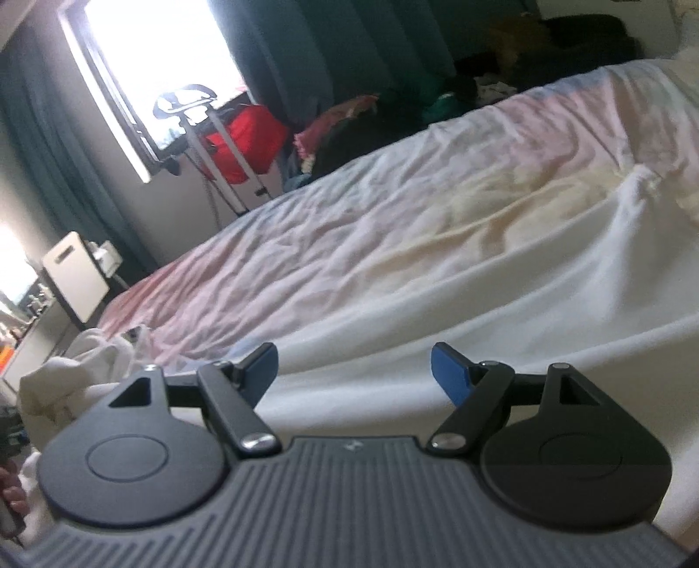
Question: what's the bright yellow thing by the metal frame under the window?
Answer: It's not yellow, it's a bright red item that looks like fabric.

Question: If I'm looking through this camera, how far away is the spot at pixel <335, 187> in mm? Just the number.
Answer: 511

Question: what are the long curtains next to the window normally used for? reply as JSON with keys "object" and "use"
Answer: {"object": "curtains", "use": "covering a window to block light and give privacy"}

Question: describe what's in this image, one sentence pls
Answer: A gripper's two dark fingers in front of a bed with a rumpled pastel and white sheet, with a window, curtains and a pile of clothes behind it.

